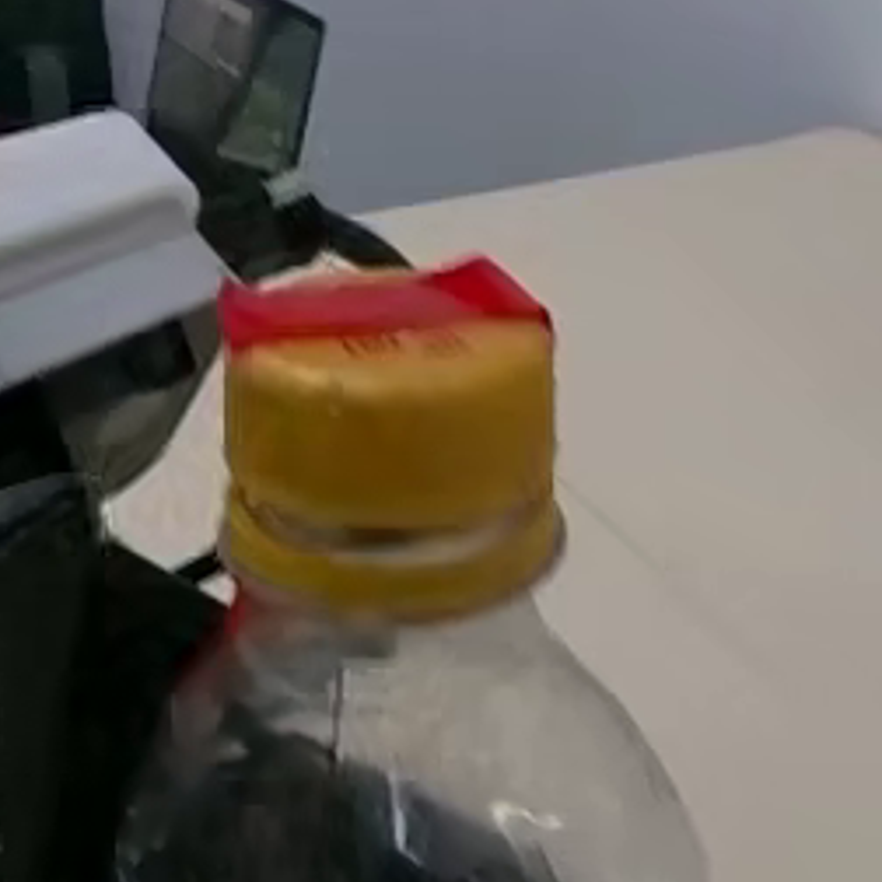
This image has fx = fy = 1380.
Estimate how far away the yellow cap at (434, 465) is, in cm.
10.8
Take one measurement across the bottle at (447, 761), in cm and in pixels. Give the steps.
Actual span ≈ 4.7 cm
Edge pixels: (129, 804), (643, 736)
Span in the image = √((643 − 129)² + (804 − 736)²) = 518 px
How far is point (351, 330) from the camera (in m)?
0.106
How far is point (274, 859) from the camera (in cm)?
11.4
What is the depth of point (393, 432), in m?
0.099
